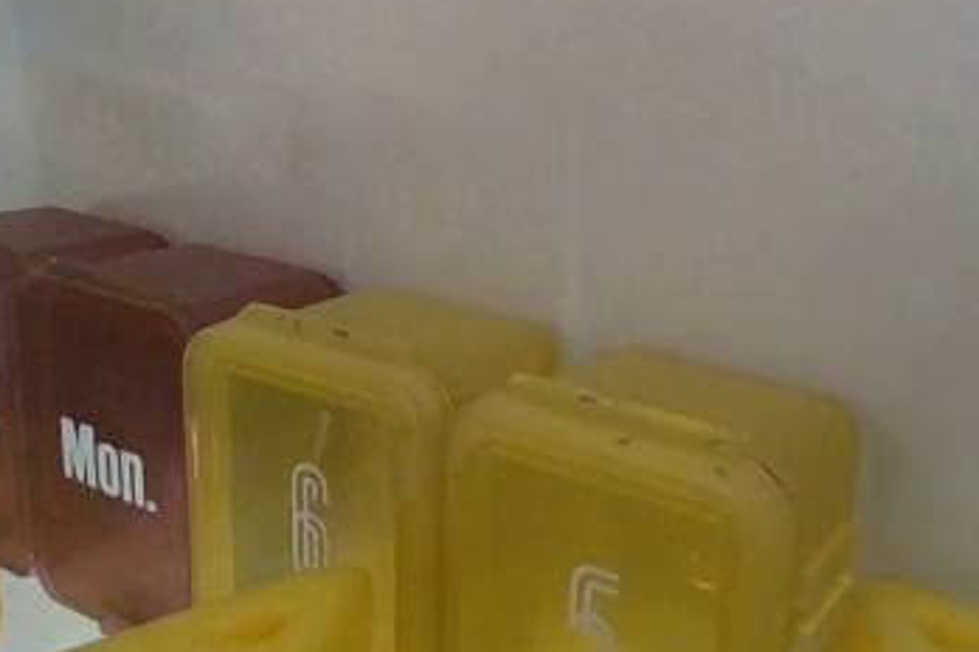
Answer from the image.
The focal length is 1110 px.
Q1. To push the end yellow container at pixel (648, 510) aside, should the gripper travel along the right or left part of the frame?
A1. right

Q2. If this photo were printed and then turned round through a full circle, which side would the end yellow container at pixel (648, 510) be on, left or right?
A2. right

